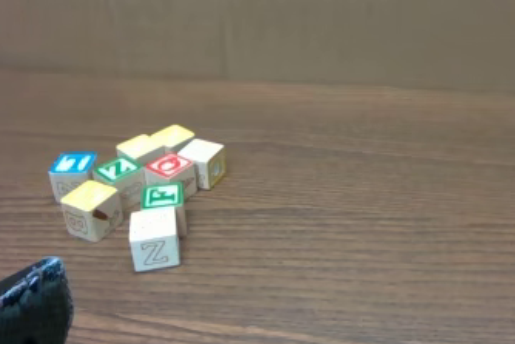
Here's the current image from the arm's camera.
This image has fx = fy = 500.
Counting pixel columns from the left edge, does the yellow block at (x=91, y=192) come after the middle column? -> no
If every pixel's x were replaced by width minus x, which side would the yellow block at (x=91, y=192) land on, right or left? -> right
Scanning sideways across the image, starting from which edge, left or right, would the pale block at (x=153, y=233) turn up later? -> right
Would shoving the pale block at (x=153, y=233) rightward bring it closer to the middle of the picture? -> yes
